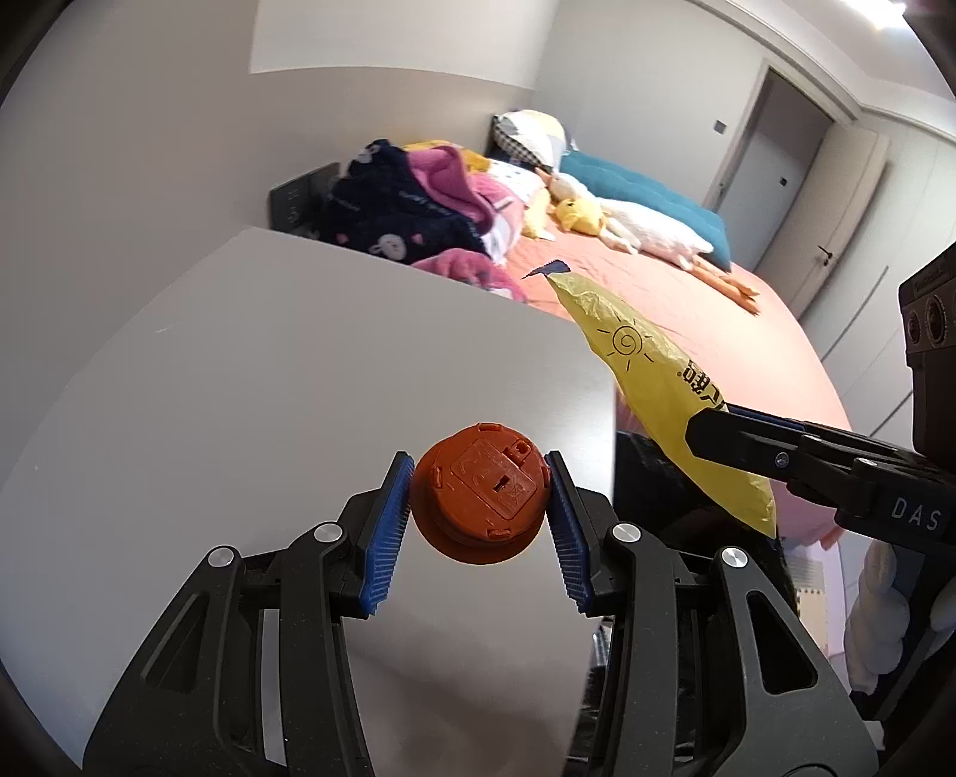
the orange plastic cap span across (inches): 1.7
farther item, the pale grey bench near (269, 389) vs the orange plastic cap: pale grey bench
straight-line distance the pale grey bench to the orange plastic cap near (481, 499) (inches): 9.0
